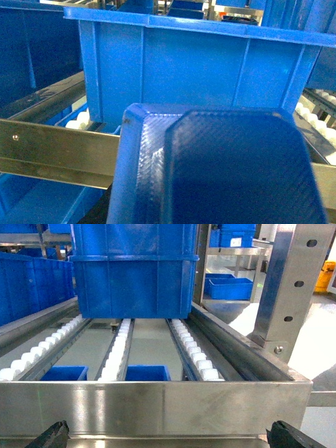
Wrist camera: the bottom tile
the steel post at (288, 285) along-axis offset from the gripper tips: 0.27 meters
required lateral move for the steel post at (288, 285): right
